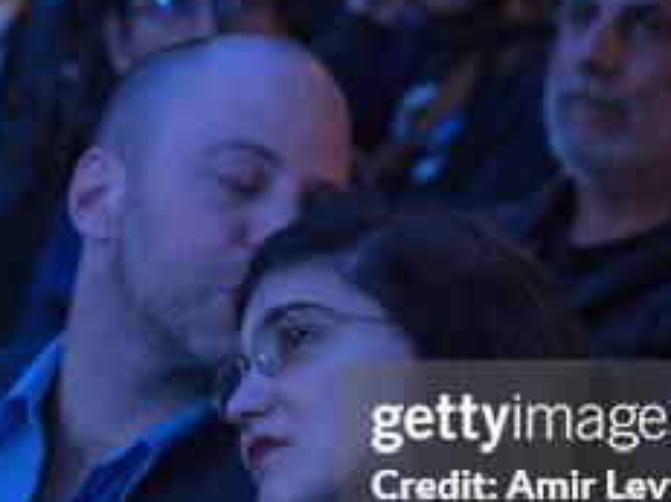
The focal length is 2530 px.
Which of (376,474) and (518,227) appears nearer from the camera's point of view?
(376,474)

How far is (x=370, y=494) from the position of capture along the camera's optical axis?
6.67 feet

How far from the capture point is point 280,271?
6.96 feet

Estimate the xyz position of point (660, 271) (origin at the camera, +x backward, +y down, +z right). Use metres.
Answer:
(-3.16, 0.03, 0.40)

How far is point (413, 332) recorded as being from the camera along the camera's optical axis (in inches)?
79.5

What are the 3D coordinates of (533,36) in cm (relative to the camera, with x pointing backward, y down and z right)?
(-461, -39, 36)

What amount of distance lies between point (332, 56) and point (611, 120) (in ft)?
5.07

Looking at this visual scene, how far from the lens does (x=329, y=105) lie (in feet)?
8.47

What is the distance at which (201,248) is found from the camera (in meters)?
2.48

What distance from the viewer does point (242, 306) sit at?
7.17 feet

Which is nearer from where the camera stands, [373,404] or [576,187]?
[373,404]

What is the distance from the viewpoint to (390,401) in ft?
6.65

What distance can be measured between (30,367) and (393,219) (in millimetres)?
657

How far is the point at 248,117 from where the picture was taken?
2.53m

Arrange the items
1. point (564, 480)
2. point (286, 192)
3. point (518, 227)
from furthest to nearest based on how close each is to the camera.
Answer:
point (518, 227), point (286, 192), point (564, 480)

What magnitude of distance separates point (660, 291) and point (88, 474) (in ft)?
3.20

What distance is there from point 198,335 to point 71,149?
87.7 inches

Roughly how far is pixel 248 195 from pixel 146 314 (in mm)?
155

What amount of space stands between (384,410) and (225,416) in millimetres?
176

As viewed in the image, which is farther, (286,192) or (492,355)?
(286,192)

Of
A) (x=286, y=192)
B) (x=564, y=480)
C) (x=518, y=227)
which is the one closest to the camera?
(x=564, y=480)

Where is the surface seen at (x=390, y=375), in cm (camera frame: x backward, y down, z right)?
(-203, 10, 4)

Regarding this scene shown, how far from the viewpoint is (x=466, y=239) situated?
2.06m
